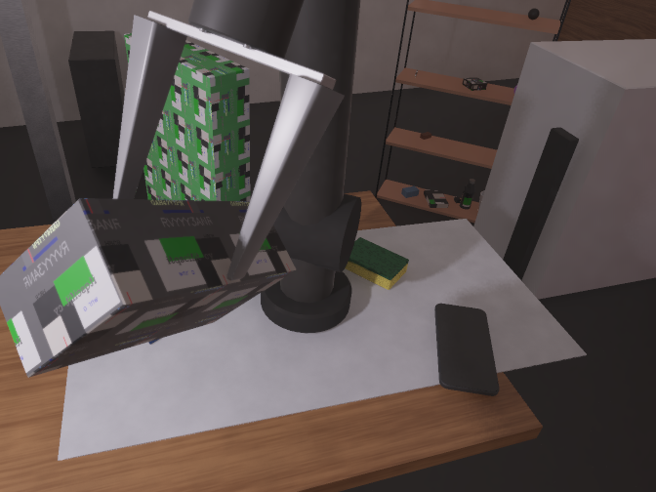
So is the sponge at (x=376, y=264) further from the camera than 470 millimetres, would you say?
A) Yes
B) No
A) Yes
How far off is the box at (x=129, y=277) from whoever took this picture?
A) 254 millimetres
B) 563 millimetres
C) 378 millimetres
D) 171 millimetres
A) 254 millimetres
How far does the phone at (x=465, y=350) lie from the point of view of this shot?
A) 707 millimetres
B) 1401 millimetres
A) 707 millimetres
